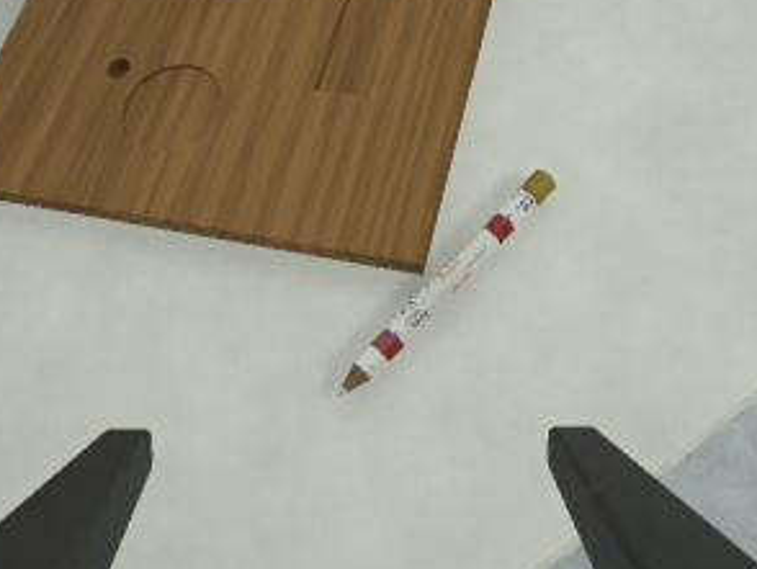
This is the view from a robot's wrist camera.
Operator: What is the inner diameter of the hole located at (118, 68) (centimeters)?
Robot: 1.1cm.
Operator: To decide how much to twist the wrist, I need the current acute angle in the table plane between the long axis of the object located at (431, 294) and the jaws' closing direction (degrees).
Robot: 45°.
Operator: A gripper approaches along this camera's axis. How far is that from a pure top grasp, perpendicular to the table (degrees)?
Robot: 25°.
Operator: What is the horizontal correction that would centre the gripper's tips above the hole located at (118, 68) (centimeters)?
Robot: 24.6cm.
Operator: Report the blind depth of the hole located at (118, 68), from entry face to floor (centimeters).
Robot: 0.8cm.
